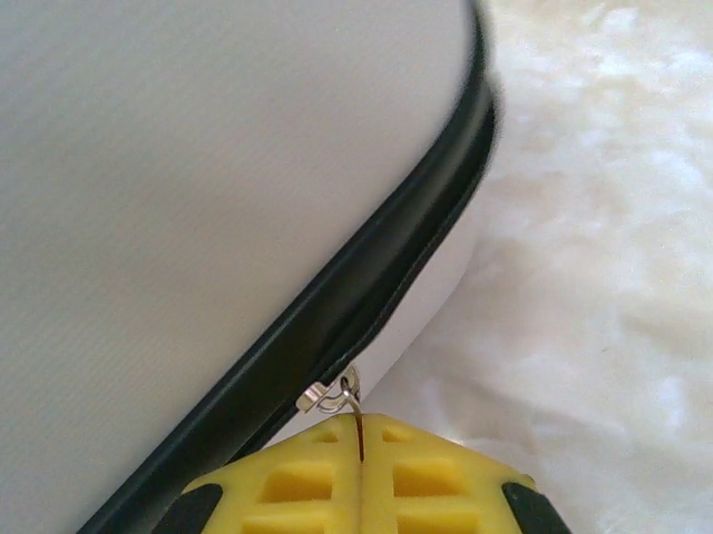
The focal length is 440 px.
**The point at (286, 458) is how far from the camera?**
Approximately 72 millimeters.

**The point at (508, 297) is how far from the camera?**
Approximately 186 millimeters.

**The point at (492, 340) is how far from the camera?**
Approximately 183 millimeters.

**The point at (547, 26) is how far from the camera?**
Approximately 220 millimeters.

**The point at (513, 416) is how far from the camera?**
Approximately 171 millimeters.

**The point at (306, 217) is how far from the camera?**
Approximately 66 millimeters.

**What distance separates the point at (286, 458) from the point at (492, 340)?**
Around 131 millimeters, point to point.

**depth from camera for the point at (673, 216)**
172 millimeters or so.

